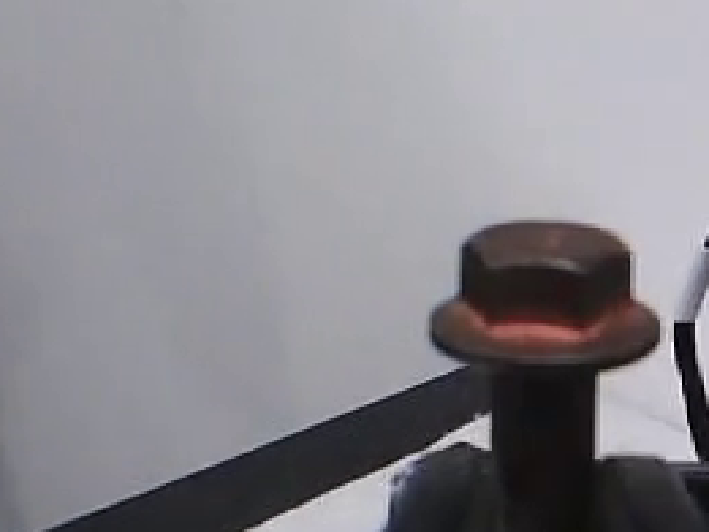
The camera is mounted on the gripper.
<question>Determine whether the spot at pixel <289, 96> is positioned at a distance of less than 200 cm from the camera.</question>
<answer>Yes.</answer>
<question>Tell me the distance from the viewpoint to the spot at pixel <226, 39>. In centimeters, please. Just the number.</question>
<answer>106.5</answer>
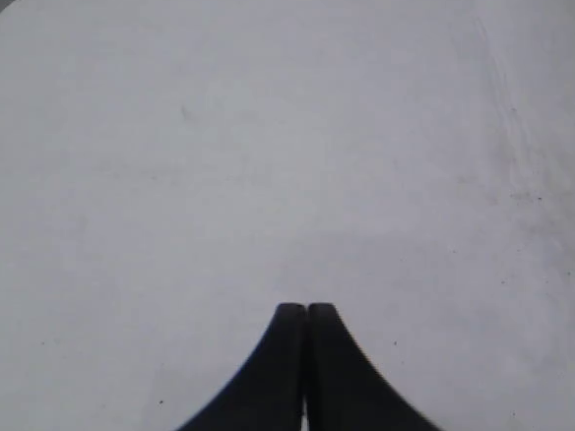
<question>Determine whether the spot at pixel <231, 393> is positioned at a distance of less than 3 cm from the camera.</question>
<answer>No.</answer>
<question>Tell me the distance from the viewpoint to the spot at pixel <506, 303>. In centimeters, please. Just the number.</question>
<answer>22.6</answer>
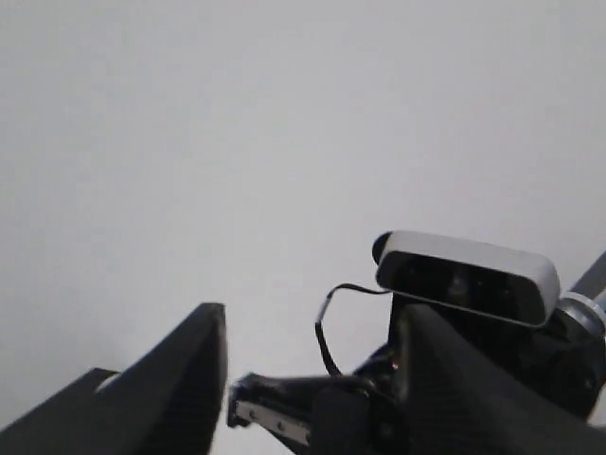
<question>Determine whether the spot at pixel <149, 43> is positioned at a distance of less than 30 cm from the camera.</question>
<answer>No.</answer>
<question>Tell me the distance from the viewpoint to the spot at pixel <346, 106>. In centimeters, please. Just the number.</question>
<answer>66.1</answer>
